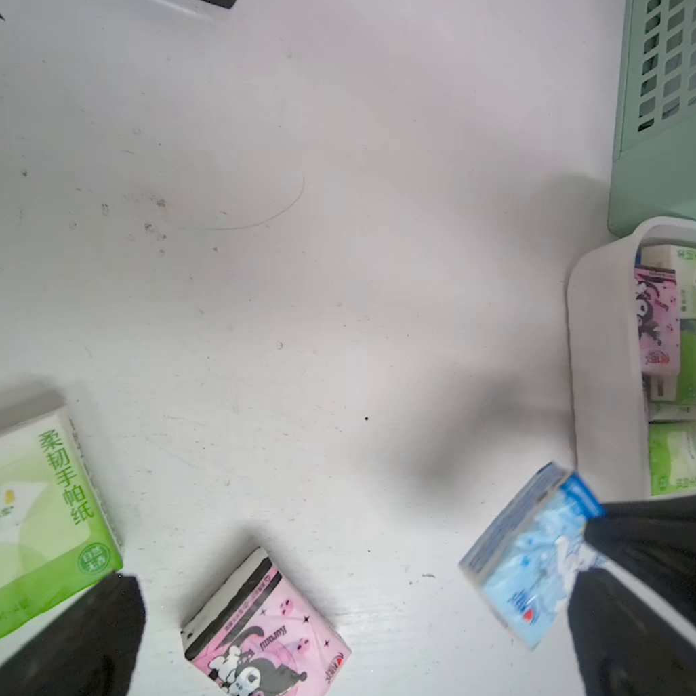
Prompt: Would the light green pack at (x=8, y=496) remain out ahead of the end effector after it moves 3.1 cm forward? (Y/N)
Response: Y

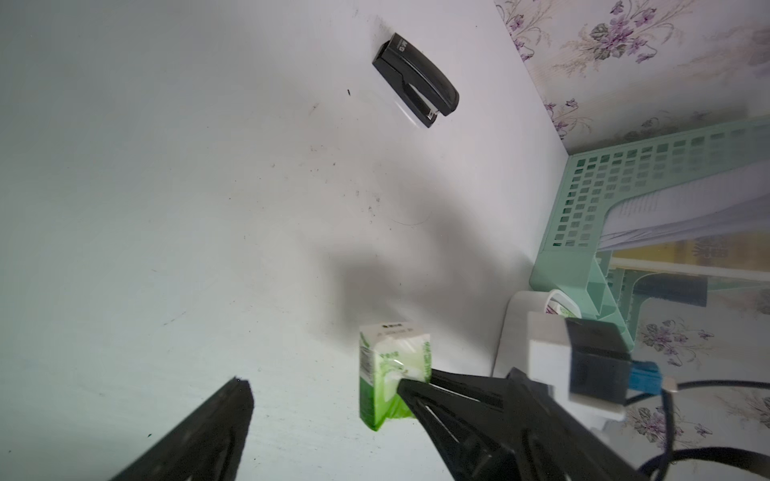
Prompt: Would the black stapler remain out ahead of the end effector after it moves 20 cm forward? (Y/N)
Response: Y

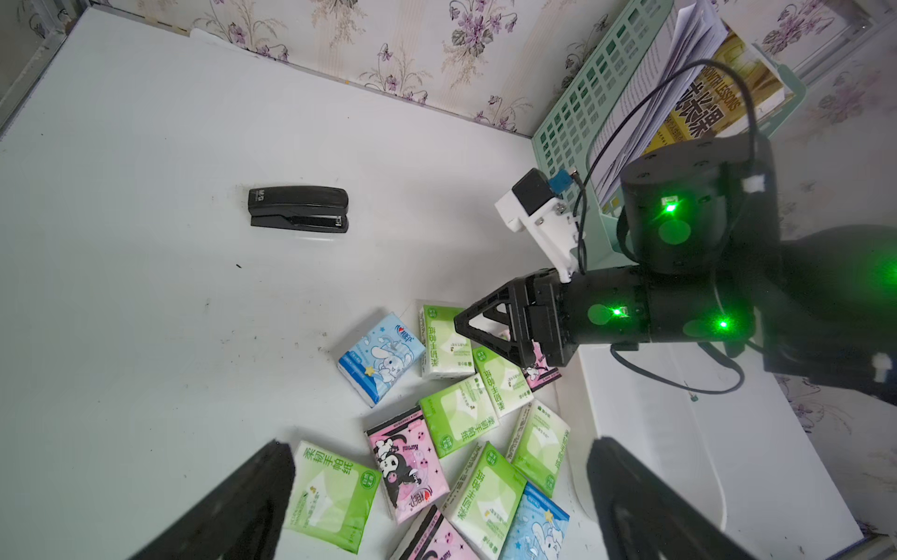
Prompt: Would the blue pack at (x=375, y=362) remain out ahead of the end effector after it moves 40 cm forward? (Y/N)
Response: N

